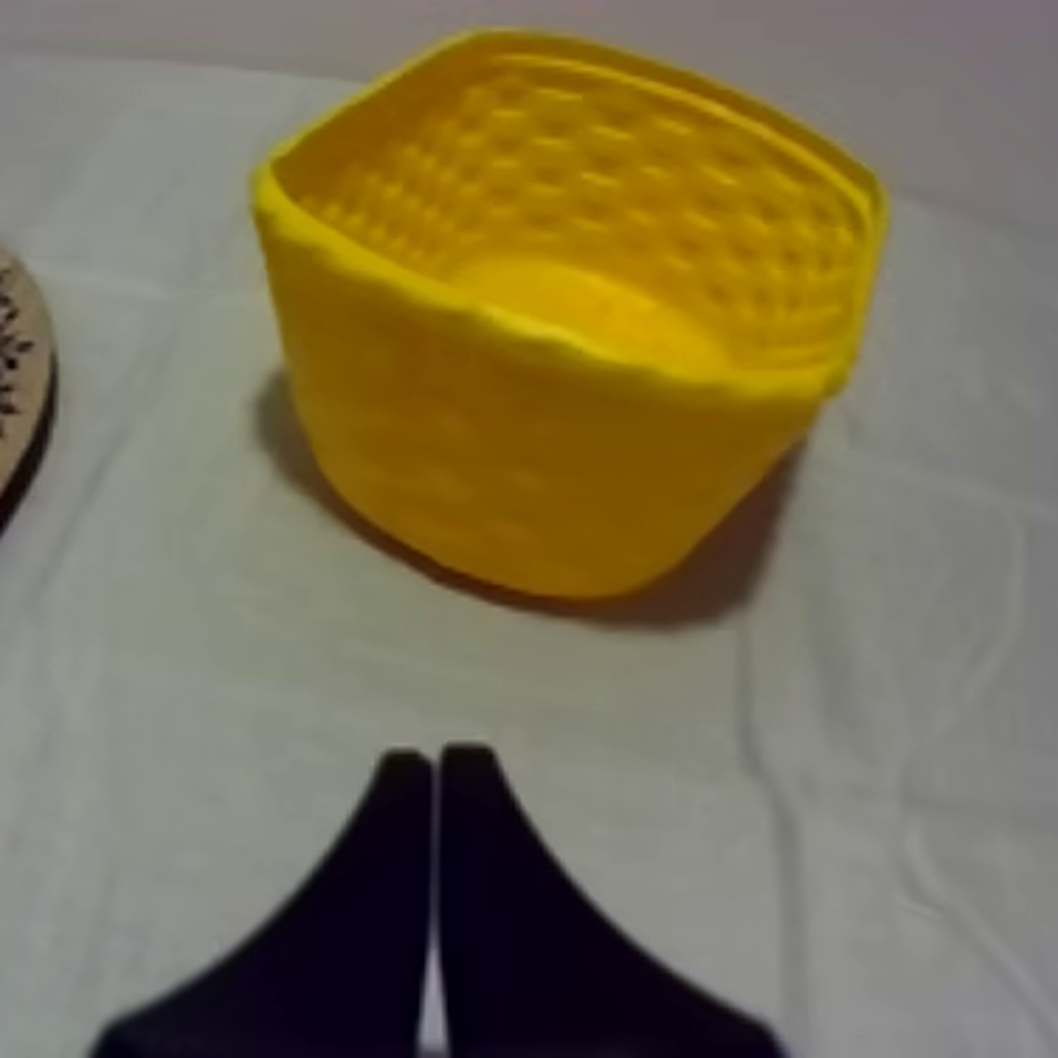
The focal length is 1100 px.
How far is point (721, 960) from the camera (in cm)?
27.2
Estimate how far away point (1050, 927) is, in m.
0.290
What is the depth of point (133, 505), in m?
0.349
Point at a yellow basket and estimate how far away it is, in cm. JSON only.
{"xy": [575, 240], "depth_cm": 47.0}
